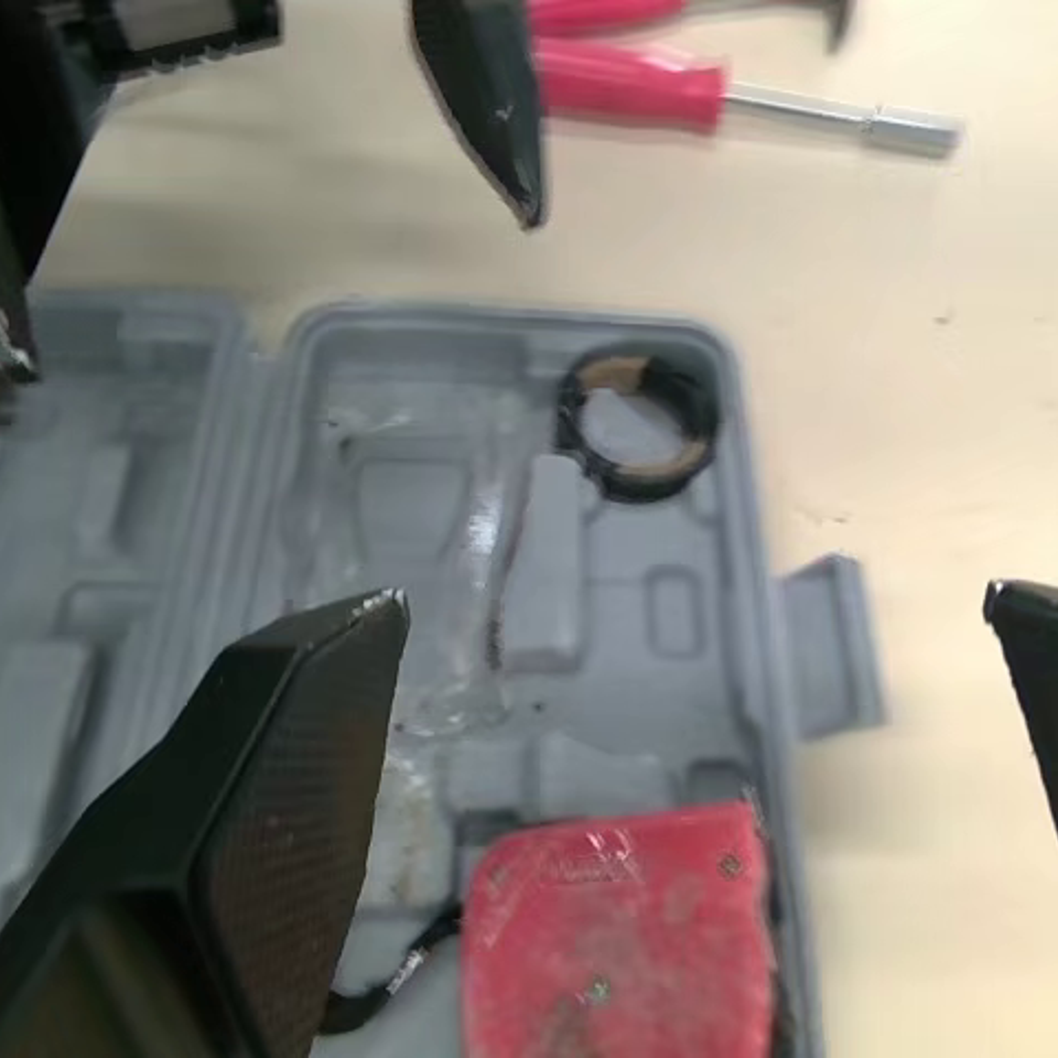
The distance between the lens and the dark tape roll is 0.233 meters.
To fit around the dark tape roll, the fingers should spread 0.042 meters.
